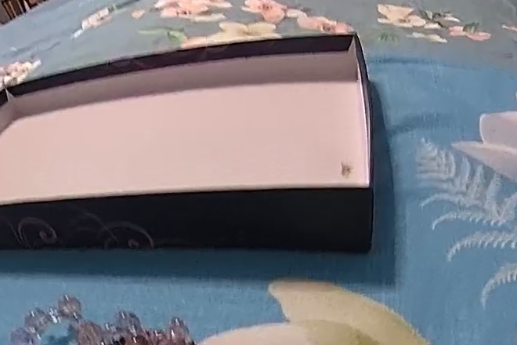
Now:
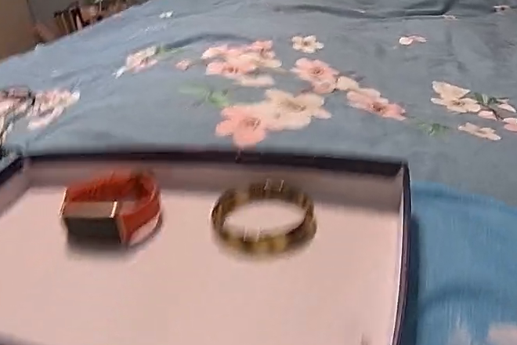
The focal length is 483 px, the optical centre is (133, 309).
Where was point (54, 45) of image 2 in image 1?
[8, 25]
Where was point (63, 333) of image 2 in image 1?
hidden
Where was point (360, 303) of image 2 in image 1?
[334, 137]
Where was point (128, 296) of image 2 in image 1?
[124, 167]
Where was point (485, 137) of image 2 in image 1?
[432, 41]
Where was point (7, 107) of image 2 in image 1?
out of view
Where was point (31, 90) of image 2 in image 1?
out of view
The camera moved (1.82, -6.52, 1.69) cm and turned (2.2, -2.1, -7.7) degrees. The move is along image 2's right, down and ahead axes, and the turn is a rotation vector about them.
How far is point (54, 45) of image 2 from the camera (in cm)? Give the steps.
Match in image 1: (8, 25)
Lens distortion: too large to triangulate
Estimated depth ≈ 129.0 cm
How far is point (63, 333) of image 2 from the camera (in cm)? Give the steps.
Match in image 1: hidden, so can't triangulate
Estimated depth ≈ 25.4 cm
